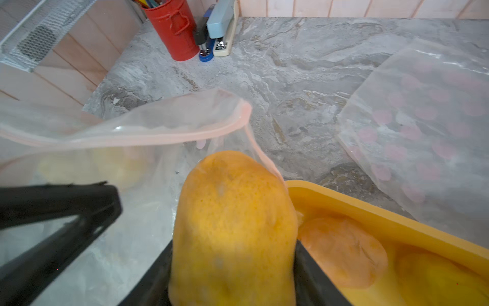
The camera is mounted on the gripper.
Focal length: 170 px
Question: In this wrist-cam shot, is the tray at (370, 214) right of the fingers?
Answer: yes

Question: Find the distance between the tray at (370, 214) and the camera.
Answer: 6.6 inches

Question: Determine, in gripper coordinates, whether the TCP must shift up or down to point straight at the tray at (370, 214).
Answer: down

